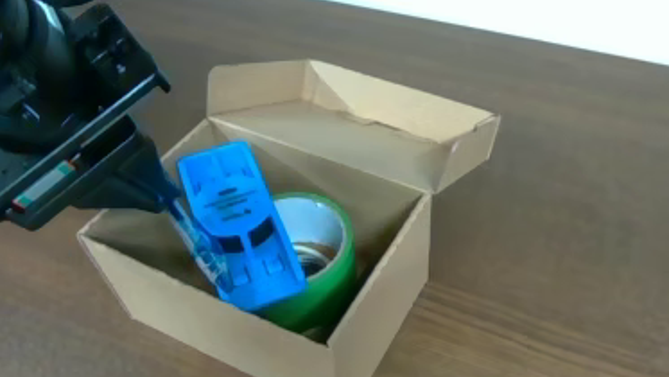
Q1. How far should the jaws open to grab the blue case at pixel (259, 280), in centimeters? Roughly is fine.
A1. 5 centimeters

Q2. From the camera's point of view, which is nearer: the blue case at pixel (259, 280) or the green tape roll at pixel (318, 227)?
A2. the blue case

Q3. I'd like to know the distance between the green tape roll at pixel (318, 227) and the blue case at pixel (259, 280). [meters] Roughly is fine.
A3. 0.08 meters

